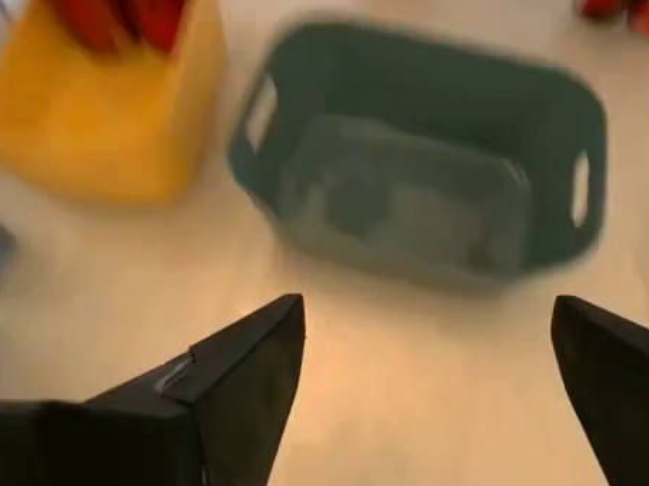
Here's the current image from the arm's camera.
> I'm curious, is the dark blue-grey plastic bin at (413,140) wider than 100 mm? (Y/N)
Y
> The yellow bin at (89,120) is the target. Which way does the dark blue-grey plastic bin at (413,140) have to move in the image to reach it, right or left?
left
